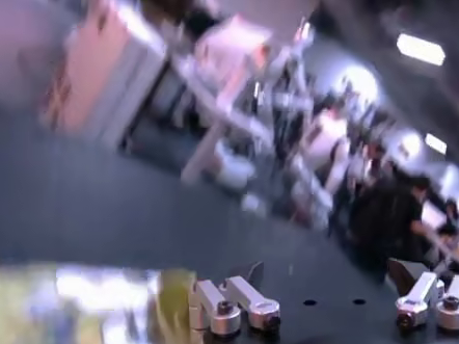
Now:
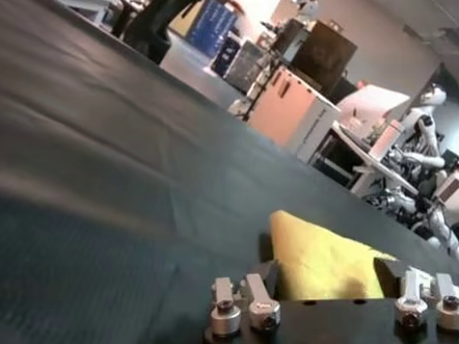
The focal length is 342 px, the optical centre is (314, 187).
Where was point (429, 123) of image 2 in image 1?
[296, 65]
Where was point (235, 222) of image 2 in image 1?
out of view
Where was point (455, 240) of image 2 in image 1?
[316, 184]
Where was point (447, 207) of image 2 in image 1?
[308, 152]
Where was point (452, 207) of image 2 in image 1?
[314, 152]
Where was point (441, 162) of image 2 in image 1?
[310, 106]
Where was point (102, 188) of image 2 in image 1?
out of view
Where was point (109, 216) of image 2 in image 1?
out of view
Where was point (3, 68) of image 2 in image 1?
out of view
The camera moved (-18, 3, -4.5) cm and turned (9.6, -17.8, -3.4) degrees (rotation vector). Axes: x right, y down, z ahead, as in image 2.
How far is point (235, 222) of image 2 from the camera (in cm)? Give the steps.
In image 1: out of view, so can't triangulate
Estimated depth ≈ 27.1 cm
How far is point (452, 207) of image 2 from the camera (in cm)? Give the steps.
In image 1: (314, 152)
Lens distortion: small
Corrected for the turn = (314, 152) rotated by (-9.6, 17.8, 3.4) degrees = (424, 213)
Parallax in x = 424 - 452 = -28 px
Pixels from centre = 424 - 314 = 110 px
Depth = (focal length · move right - pixels from centre · move ahead) / parallax = (342 · (-18) - 110 · (-4.5)) / (-28) = (-6156 - (-495)) / (-28) = -5661 / (-28) = 202.2 cm
